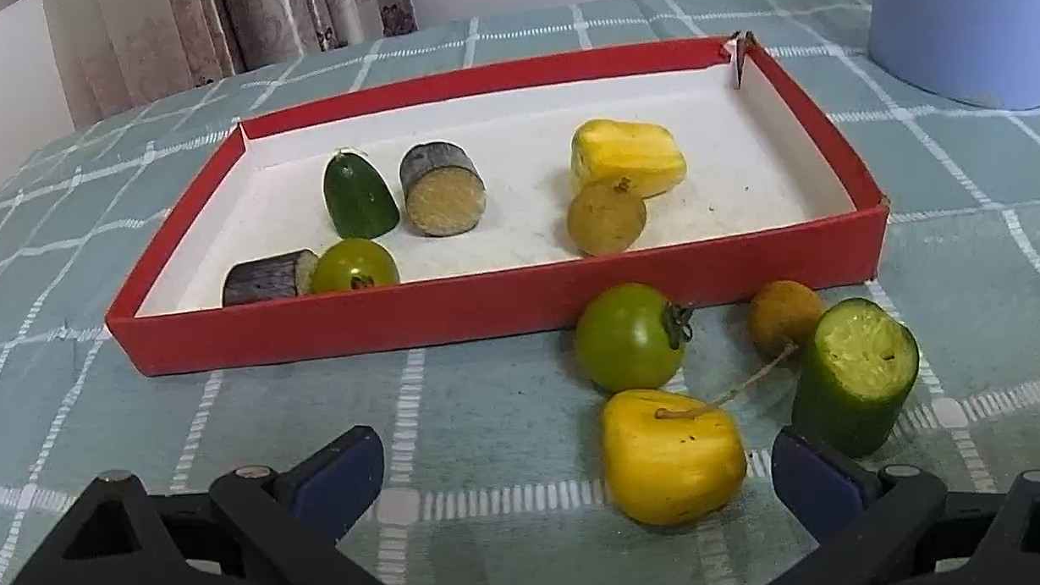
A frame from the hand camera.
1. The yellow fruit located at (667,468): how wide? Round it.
4 cm
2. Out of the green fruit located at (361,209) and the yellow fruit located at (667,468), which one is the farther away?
The green fruit
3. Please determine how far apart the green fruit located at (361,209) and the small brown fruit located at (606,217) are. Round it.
11 cm
